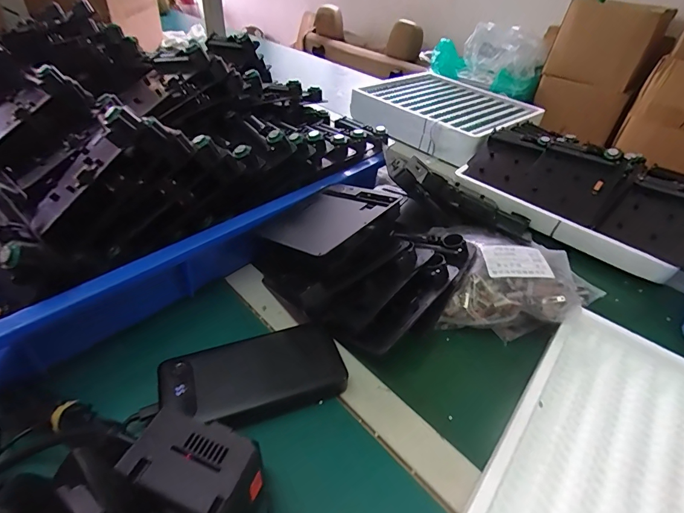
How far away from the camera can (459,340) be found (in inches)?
16.19

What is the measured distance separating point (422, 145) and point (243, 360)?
580 millimetres

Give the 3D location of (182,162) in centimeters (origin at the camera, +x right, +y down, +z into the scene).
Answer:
(-14.5, -8.5, 34.9)

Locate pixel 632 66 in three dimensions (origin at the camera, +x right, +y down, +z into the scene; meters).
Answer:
(1.250, -0.817, 1.650)

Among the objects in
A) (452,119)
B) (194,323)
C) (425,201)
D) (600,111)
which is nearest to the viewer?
(194,323)

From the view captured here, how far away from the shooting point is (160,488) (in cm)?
22.0

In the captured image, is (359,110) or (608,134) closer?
(359,110)

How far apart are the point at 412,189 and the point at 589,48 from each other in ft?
5.856

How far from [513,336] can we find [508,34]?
214.7 centimetres

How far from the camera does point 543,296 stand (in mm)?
399

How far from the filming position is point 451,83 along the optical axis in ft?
3.198

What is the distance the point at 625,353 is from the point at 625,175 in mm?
315

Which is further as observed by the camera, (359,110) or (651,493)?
(359,110)

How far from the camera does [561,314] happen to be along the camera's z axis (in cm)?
39.5

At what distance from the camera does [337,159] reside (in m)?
0.509

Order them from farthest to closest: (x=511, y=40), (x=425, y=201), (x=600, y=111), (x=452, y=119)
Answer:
(x=511, y=40) > (x=600, y=111) > (x=452, y=119) > (x=425, y=201)

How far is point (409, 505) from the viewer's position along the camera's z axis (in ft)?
0.937

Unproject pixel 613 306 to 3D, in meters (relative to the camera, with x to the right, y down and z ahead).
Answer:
(0.371, 0.068, 0.524)

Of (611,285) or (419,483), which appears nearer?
(419,483)

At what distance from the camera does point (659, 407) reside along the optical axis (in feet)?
1.155

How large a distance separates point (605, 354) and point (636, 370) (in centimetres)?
2.9

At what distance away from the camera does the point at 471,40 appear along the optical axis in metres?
2.051

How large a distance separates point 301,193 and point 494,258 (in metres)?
0.236
